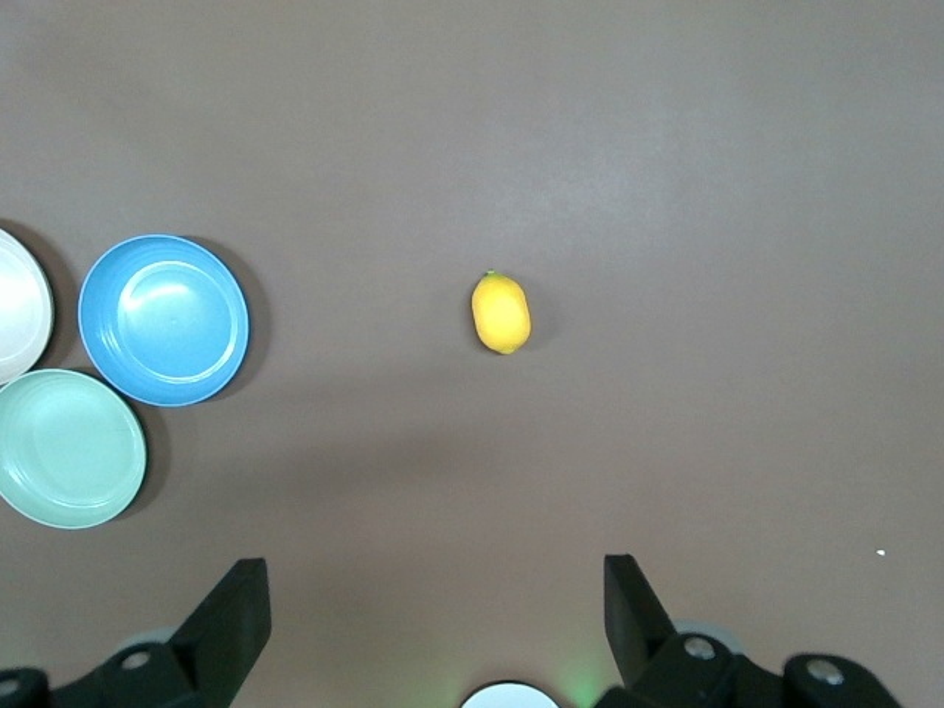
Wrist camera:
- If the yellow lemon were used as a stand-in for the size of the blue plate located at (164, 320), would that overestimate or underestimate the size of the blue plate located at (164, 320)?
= underestimate
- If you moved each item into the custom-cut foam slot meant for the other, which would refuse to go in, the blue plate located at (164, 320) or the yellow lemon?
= the blue plate
